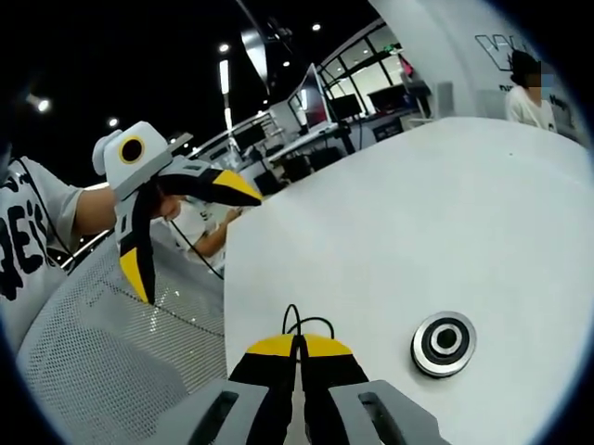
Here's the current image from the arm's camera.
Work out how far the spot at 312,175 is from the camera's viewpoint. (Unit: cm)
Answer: 55.1
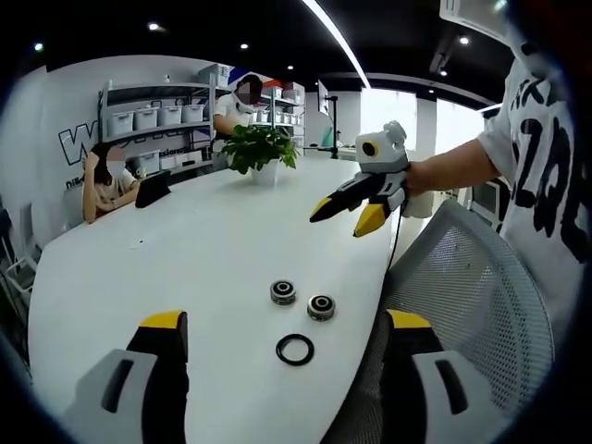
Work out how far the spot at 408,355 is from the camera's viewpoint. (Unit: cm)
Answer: 5.9
